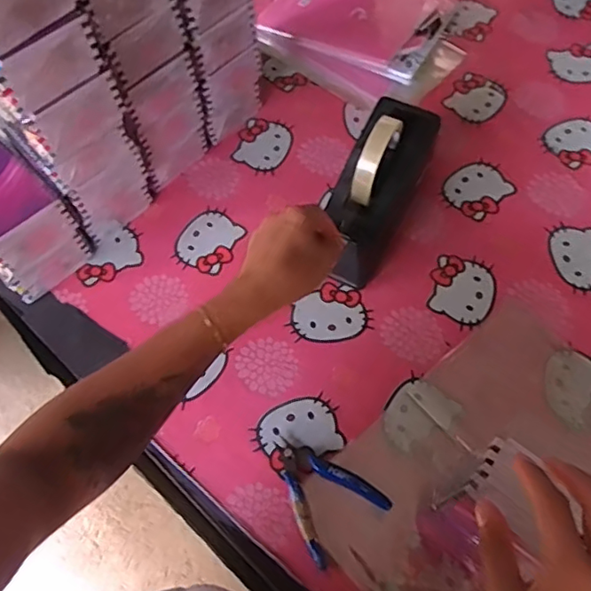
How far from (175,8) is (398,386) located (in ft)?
1.476

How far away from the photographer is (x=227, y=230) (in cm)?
71.5

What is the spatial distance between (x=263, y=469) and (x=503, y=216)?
16.38 inches

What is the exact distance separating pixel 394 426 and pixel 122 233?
1.315ft

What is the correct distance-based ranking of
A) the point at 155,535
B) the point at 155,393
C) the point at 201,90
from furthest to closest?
the point at 155,535
the point at 201,90
the point at 155,393

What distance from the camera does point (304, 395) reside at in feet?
2.021

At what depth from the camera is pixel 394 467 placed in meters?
0.585

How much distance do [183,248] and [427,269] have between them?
0.961 feet

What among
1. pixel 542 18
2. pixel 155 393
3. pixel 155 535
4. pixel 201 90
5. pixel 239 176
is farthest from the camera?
pixel 155 535

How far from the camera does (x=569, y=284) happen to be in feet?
2.170

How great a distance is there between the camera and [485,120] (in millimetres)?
779

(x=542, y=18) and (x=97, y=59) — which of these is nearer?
(x=97, y=59)

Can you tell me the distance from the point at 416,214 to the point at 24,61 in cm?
44.6

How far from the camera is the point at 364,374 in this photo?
2.040ft

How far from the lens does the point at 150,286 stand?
2.239 feet

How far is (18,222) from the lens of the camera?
1.955 ft

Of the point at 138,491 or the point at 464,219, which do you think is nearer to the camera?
the point at 464,219

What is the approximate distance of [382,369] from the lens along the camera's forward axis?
0.622 metres

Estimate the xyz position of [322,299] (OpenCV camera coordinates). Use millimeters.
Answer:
(31, 5, 664)

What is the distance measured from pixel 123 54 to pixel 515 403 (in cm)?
52.9

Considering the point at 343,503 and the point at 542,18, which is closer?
the point at 343,503

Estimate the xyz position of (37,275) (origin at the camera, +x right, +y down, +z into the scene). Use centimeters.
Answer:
(-29.4, -2.3, 65.7)

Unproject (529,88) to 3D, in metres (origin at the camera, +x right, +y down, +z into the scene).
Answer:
(0.326, -0.289, 0.802)
